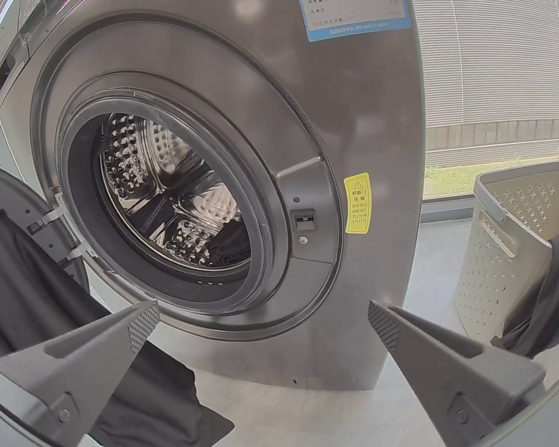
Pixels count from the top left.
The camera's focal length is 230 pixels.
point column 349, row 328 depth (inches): 11.1
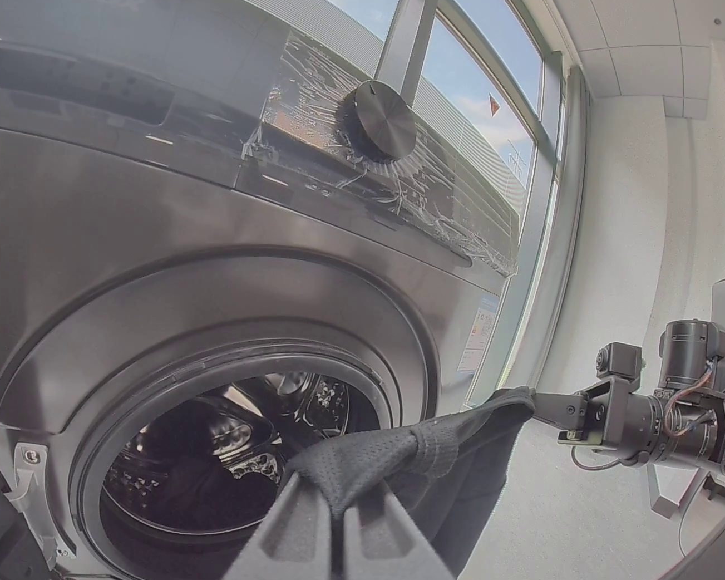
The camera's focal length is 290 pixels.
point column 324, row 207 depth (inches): 7.3
